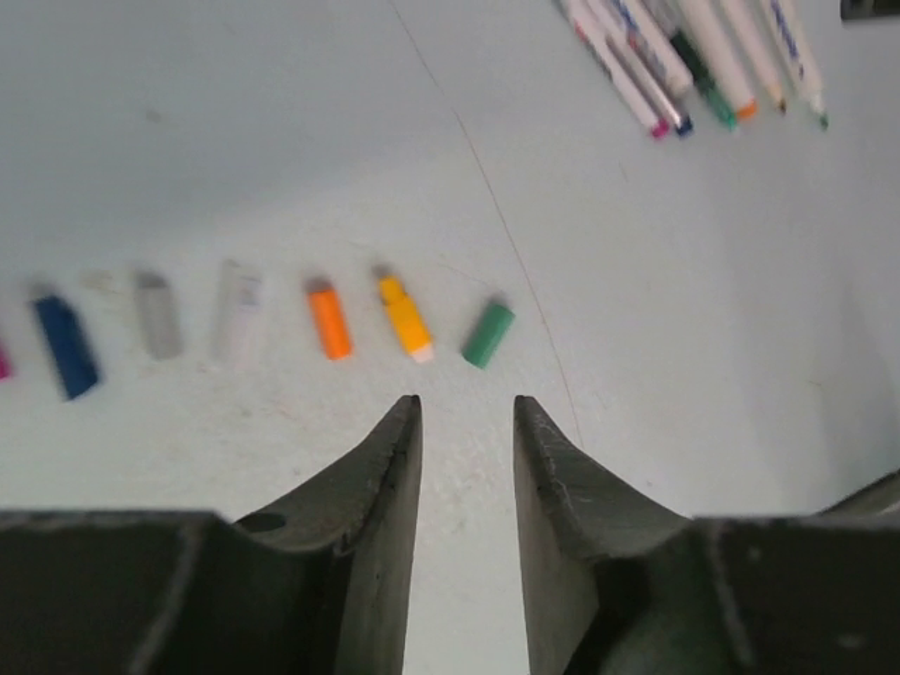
- I need to know whether the white pen located at column 789, row 35 is less than 60 cm from the hand's fingertips.
- yes
- Is the small green pen cap located at column 495, row 322 beyond where the jaws end up after a 20 cm advance along their pointing direction?
- no
- The gripper must shift which way to line up with the small green pen cap located at column 495, row 322, left or right?
- right
